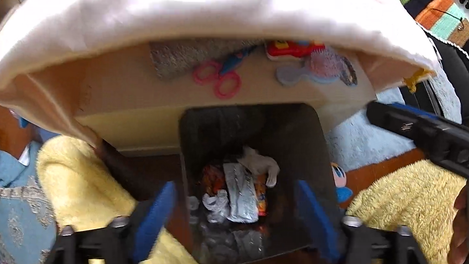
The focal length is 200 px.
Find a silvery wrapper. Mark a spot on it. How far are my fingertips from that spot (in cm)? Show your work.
Where the fingertips would meet: at (236, 182), depth ≈ 13.1 cm
Silvery wrapper: at (239, 179), depth ≈ 39.9 cm
Ahead = object depth - fingertip depth = 39.9 - 13.1 = 26.8 cm
Right of the fingertips ≈ 0.5 cm
Down from the fingertips ≈ 6.5 cm
Distance = √(ahead² + right² + down²) = √(26.8² + 0.5² + 6.5²) = 27.6 cm
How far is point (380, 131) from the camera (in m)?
0.587
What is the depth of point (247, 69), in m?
0.271
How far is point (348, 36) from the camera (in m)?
0.128
